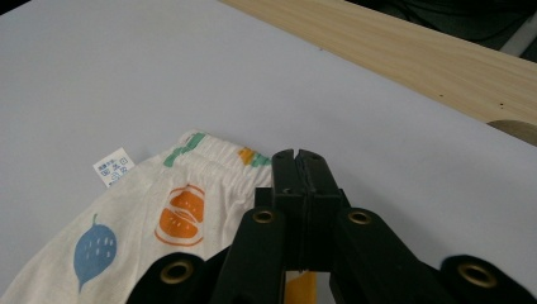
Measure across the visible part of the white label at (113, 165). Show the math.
Actual size ≈ 2.2 cm
Opposite edges: (100, 176), (127, 156)
Size in pixels = √((127 - 100)² + (176 - 156)²) = 34 px
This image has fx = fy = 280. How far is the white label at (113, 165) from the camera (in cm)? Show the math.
Depth = focal length × actual size / size in pixels = 280 × 2.2 / 34 = 18.1 cm
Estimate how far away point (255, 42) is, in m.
0.246
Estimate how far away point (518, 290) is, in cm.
5.1
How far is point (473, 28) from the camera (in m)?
1.163
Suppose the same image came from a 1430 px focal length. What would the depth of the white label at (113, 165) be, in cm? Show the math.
Depth = focal length × actual size / size in pixels = 1430 × 2.2 / 34 = 92.5 cm
